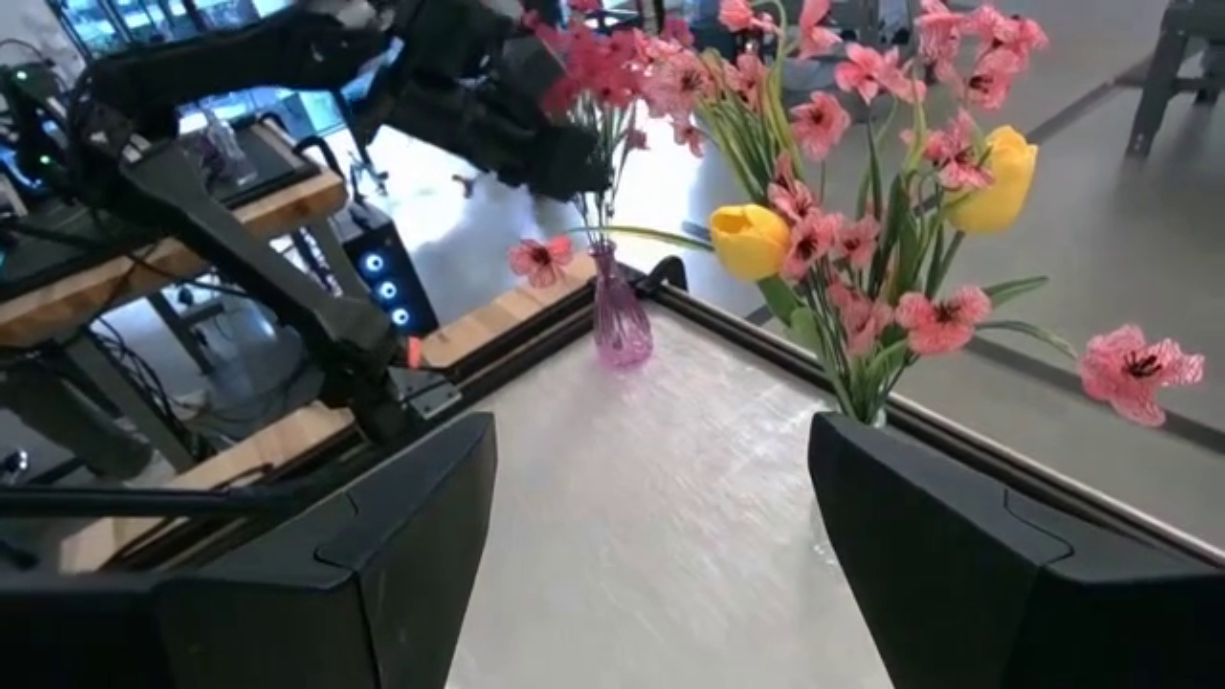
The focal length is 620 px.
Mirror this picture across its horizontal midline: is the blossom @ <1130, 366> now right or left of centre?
Right

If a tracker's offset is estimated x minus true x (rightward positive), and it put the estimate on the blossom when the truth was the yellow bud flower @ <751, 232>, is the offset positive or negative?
Positive

